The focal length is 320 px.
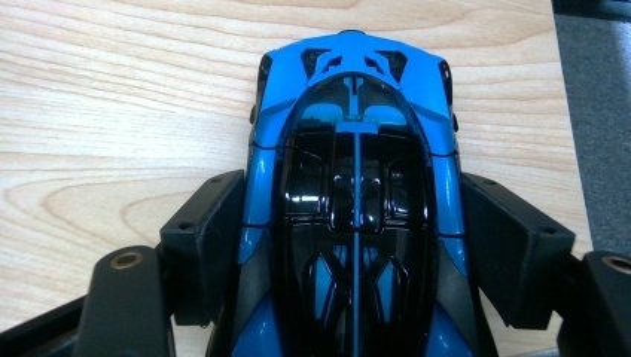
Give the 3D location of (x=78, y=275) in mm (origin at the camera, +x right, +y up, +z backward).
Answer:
(-80, -33, -109)

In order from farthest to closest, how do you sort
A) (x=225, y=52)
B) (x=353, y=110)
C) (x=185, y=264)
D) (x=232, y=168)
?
(x=225, y=52) → (x=232, y=168) → (x=353, y=110) → (x=185, y=264)

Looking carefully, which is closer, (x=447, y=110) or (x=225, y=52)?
(x=447, y=110)

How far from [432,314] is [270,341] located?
34mm

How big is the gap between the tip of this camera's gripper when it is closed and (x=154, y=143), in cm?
7.7

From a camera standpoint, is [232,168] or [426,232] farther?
[232,168]

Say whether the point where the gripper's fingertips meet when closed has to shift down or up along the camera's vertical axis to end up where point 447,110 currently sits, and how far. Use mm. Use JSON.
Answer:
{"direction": "up", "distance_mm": 25}

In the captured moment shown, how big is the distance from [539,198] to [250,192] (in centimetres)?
11.0

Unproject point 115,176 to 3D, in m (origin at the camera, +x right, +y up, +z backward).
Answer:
(-0.076, 0.001, -0.122)

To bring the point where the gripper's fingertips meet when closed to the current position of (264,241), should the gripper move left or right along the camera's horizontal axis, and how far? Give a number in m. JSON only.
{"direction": "left", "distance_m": 0.021}

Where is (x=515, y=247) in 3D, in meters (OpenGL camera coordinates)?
(0.041, -0.014, -0.066)

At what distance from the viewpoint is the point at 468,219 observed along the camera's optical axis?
0.271 feet

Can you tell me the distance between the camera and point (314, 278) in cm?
6.8

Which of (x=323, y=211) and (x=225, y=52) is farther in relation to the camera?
(x=225, y=52)

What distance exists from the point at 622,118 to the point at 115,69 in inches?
45.24

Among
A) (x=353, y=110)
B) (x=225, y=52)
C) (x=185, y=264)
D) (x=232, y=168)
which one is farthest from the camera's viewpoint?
(x=225, y=52)

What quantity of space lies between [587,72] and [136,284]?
3.971ft

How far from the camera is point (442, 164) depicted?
0.084 metres

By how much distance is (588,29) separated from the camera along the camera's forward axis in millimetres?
968

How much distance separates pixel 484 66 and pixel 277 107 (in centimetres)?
10.8

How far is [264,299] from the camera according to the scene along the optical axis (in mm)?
68

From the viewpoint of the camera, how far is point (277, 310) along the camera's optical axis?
0.221ft

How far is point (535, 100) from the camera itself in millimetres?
140

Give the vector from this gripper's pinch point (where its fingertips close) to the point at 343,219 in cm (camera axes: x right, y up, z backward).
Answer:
(-0.3, -0.3, 4.0)

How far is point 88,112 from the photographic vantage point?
133 millimetres

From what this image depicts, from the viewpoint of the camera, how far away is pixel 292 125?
0.286 ft
